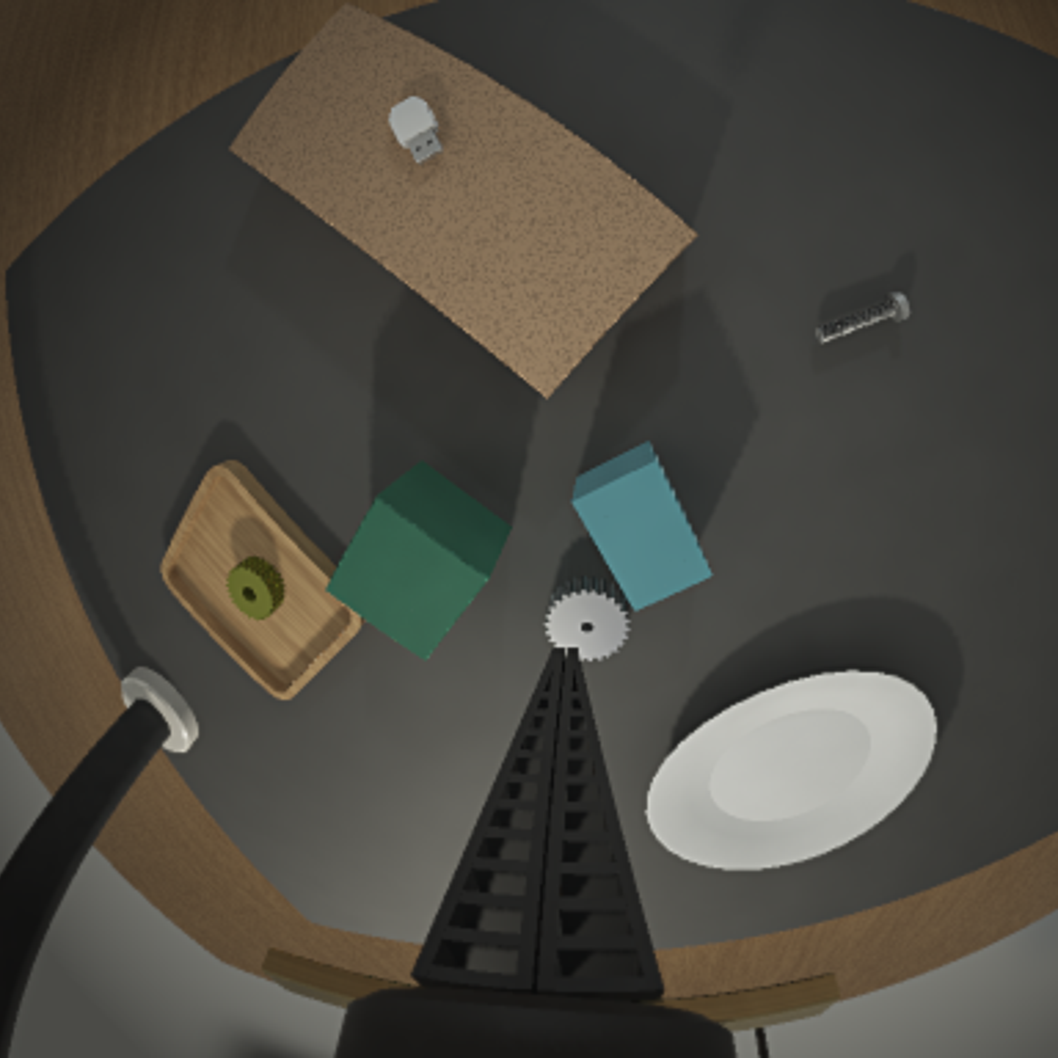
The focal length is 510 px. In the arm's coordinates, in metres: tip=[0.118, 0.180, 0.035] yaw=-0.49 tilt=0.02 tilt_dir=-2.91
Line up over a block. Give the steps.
Block: at (640, 527)
Where the gripper would land: (580, 528)
Gap right in the image: about 0.028 m
Gap up in the image: about 0.017 m
Image right, in the arm's axes = (cos(yaw), sin(yaw)) = (cos(-0.49), sin(-0.49)) = (0.882, -0.471)
Image up, in the arm's axes = (-sin(yaw), cos(yaw)) = (0.471, 0.882)
Move = gap right * image right + gap up * image up = 0.028 * (0.882, -0.471) + 0.017 * (0.471, 0.882) = (0.033, 0.002) m
Target = tip + move = (0.118, 0.180) + (0.033, 0.002) = (0.151, 0.182) m
Length of the move = sqrt(0.033^2 + 0.002^2) = 0.033 m
Lined up before moving (within 0.02 m)? 0.033 >= 0.02, so no
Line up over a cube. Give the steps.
Cube: at (420, 557)
Where the gripper would land: (580, 528)
Gap right in the image: about -0.067 m
Gap up in the image: about 0.011 m, after correcting for the viewing angle (in raw pixels, the point is below the landing spot)
Image right, in the arm's axes = (cos(yaw), sin(yaw)) = (cos(-0.49), sin(-0.49)) = (0.882, -0.471)
Image up, in the arm's axes = (-sin(yaw), cos(yaw)) = (0.471, 0.882)
Move = gap right * image right + gap up * image up = -0.067 * (0.882, -0.471) + 0.011 * (0.471, 0.882) = (-0.054, 0.041) m
Target = tip + move = (0.118, 0.180) + (-0.054, 0.041) = (0.064, 0.221) m
Length of the move = sqrt((-0.054)^2 + 0.041^2) = 0.068 m
Lined up before moving (within 0.02 m)? 0.068 >= 0.02, so no
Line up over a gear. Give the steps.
Gear: at (588, 618)
Where the gripper would land: (580, 528)
Gap right in the image: about 0.004 m
Gap up in the image: about -0.046 m
Image right, in the arm's axes = (cos(yaw), sin(yaw)) = (cos(-0.49), sin(-0.49)) = (0.882, -0.471)
Image up, in the arm's axes = (-sin(yaw), cos(yaw)) = (0.471, 0.882)
Move = gap right * image right + gap up * image up = 0.004 * (0.882, -0.471) + (-0.046) * (0.471, 0.882) = (-0.018, -0.042) m
Target = tip + move = (0.118, 0.180) + (-0.018, -0.042) = (0.100, 0.138) m
Length of the move = sqrt((-0.018)^2 + (-0.042)^2) = 0.046 m
Lined up before moving (within 0.02 m)? 0.046 >= 0.02, so no
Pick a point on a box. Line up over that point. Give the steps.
Box: at (472, 208)
Where the gripper would land: (580, 528)
Gap right in the image: about -0.043 m
Gap up in the image: about 0.156 m
Image right, in the arm's axes = (cos(yaw), sin(yaw)) = (cos(-0.49), sin(-0.49)) = (0.882, -0.471)
Image up, in the arm's axes = (-sin(yaw), cos(yaw)) = (0.471, 0.882)
Move = gap right * image right + gap up * image up = -0.043 * (0.882, -0.471) + 0.156 * (0.471, 0.882) = (0.036, 0.158) m
Target = tip + move = (0.118, 0.180) + (0.036, 0.158) = (0.154, 0.338) m
Length of the move = sqrt(0.036^2 + 0.158^2) = 0.162 m
Lined up before moving (within 0.02 m)? 0.162 >= 0.02, so no
